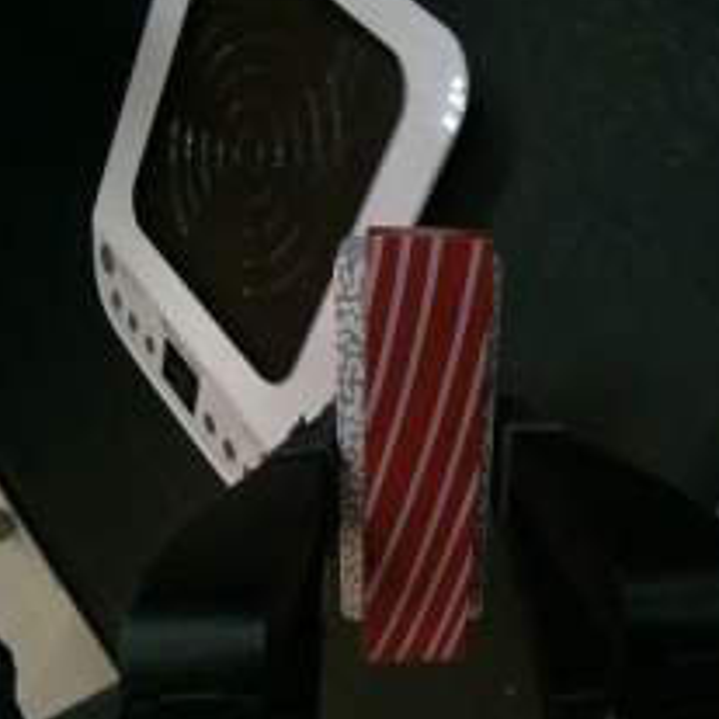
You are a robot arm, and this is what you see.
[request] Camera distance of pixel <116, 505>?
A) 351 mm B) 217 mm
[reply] A)
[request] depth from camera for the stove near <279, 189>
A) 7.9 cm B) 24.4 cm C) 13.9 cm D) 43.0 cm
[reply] B)
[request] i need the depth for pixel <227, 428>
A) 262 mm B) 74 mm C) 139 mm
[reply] A)
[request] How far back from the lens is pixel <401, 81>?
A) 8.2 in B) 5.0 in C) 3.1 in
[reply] A)
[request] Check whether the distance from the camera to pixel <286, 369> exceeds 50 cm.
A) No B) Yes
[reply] A)
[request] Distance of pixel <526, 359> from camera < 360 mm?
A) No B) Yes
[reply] B)
